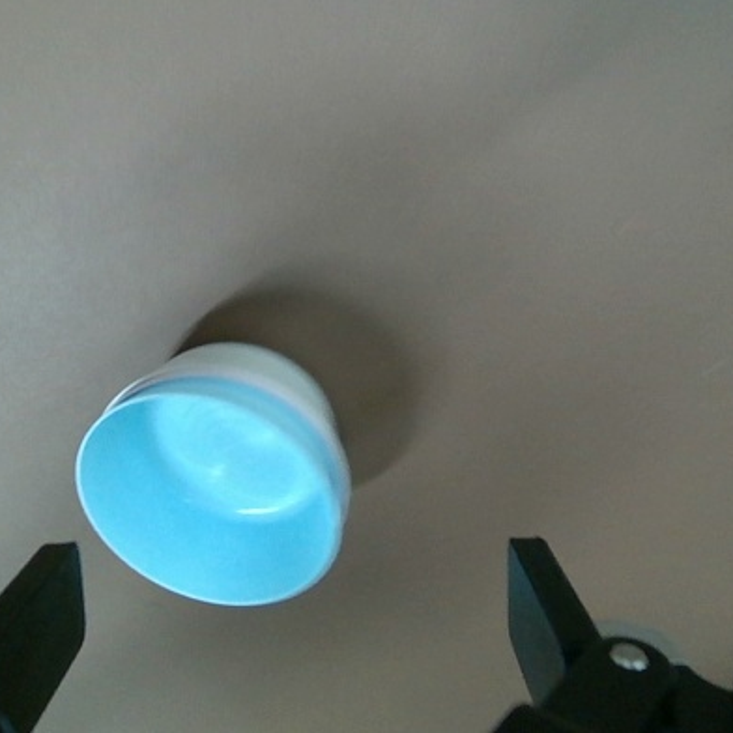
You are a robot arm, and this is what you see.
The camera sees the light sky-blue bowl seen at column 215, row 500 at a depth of 13.2in.
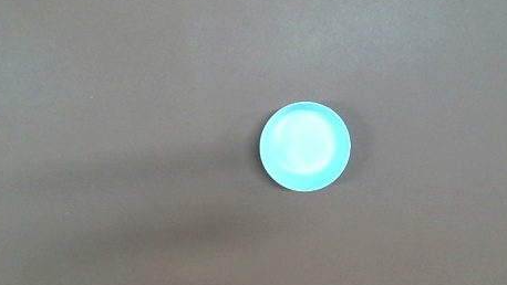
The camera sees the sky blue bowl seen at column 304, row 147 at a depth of 23.6in.
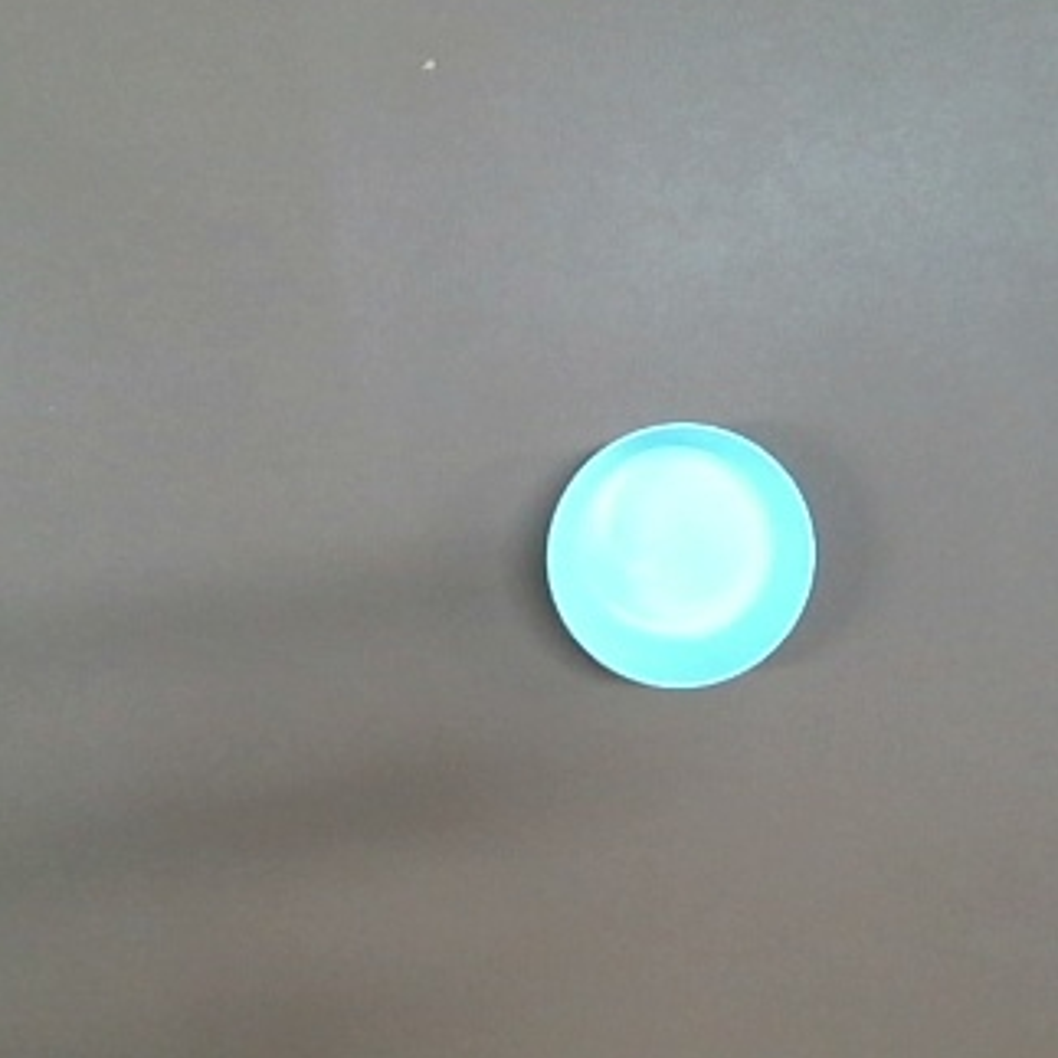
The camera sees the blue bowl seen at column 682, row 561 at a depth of 23.7in.
